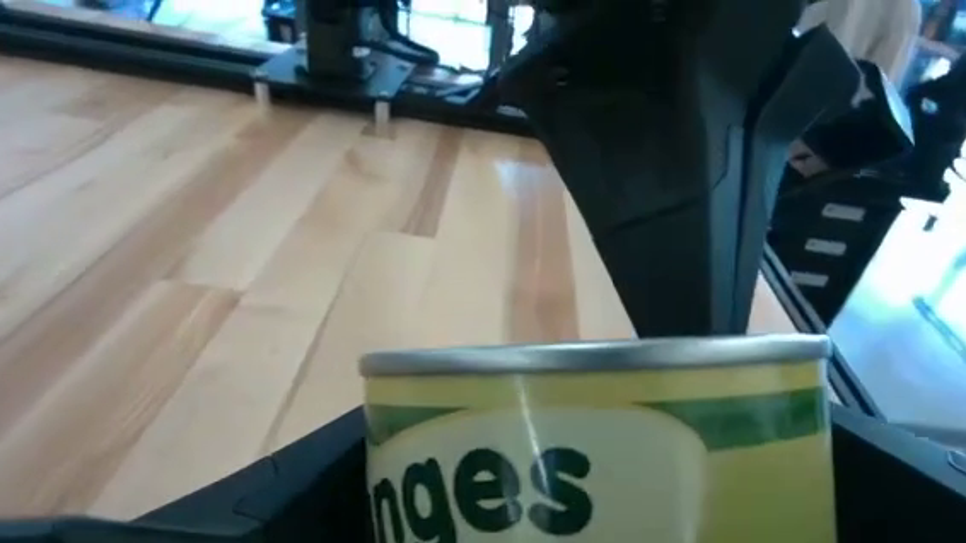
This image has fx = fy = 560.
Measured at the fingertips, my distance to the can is 5cm.
